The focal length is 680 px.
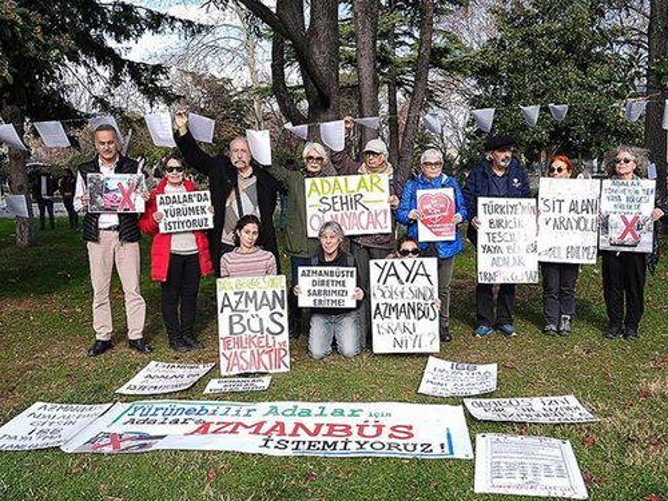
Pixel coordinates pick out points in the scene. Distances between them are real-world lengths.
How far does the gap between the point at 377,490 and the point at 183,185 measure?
3.57 metres

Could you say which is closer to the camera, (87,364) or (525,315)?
(87,364)

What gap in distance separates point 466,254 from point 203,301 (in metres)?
5.30

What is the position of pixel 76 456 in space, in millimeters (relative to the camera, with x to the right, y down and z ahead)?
(-1518, 1215, 4063)

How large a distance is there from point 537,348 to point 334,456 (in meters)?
2.92

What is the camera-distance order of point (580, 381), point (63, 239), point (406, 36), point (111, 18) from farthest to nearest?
1. point (406, 36)
2. point (63, 239)
3. point (111, 18)
4. point (580, 381)

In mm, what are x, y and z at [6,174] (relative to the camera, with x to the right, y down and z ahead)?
(-17641, -4097, 37094)

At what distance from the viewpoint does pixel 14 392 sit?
5368mm

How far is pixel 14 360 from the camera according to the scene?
634 cm

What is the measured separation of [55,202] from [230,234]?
77.0 feet

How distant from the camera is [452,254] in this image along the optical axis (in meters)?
6.34

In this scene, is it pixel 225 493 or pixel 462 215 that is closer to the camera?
pixel 225 493

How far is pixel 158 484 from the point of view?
3.70 m

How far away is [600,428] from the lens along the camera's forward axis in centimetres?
428

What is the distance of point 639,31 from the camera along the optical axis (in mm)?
24890

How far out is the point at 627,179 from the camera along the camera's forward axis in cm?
617

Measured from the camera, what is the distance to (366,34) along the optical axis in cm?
810

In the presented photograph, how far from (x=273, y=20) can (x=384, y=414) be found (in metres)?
5.33

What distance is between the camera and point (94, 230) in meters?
6.01

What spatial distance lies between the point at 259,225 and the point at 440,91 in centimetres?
2026

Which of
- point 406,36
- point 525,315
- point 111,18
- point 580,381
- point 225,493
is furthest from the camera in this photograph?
point 406,36

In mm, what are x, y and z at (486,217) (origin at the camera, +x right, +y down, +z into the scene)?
(1433, -313, 6385)

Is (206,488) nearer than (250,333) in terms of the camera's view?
Yes
